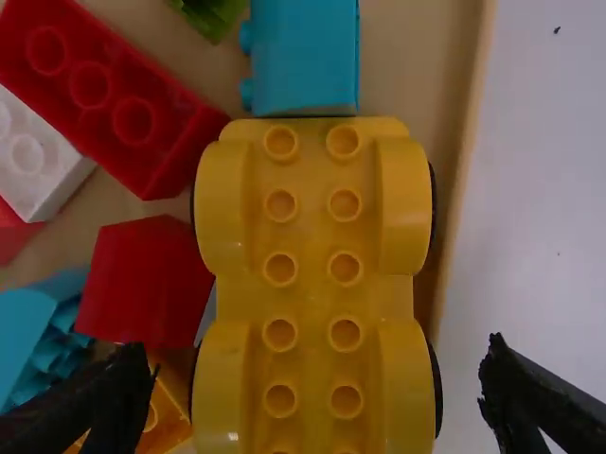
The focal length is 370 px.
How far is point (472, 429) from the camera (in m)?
0.12
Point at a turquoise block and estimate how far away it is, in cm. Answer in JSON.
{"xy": [301, 57], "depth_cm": 8.7}
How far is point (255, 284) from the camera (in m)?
0.09
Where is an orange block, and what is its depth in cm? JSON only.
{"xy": [169, 411], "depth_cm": 11.1}
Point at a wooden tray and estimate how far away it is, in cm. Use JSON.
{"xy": [461, 181], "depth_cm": 10.7}
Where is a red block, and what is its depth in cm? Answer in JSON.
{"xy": [147, 278], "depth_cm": 9.7}
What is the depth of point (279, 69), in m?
0.09
